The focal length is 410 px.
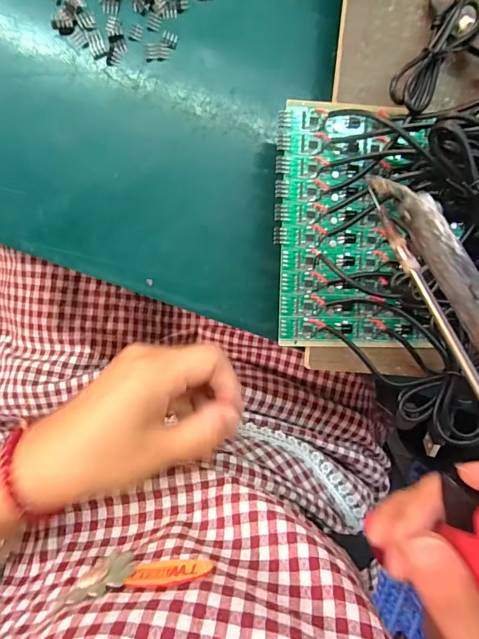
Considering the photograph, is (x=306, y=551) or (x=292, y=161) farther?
(x=292, y=161)

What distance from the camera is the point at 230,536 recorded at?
0.23 metres

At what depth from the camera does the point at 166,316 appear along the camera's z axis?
0.44m

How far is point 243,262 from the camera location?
27.2 centimetres

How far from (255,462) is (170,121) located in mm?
249

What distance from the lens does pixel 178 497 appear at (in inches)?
10.19

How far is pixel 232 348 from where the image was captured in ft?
1.41

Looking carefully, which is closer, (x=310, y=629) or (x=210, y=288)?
(x=310, y=629)

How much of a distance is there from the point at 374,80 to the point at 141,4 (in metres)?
0.15

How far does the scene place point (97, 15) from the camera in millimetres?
246

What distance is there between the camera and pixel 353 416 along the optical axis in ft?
1.31

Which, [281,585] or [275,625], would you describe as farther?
[281,585]

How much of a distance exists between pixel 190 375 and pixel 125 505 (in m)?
0.10

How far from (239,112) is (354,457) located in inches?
12.30

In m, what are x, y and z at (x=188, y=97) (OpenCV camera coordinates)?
(-0.033, -0.143, 0.259)

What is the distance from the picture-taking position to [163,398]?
217mm

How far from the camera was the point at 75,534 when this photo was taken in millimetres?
253

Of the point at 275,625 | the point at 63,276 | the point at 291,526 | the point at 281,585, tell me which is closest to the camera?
the point at 275,625

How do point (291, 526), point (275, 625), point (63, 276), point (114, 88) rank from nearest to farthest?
1. point (275, 625)
2. point (291, 526)
3. point (114, 88)
4. point (63, 276)

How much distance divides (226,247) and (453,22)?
6.94 inches

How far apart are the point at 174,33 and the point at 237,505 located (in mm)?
291

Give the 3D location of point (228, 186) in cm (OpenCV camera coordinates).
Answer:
(-0.8, -8.8, 26.9)

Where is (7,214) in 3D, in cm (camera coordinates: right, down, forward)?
(-14.3, -6.5, 24.7)
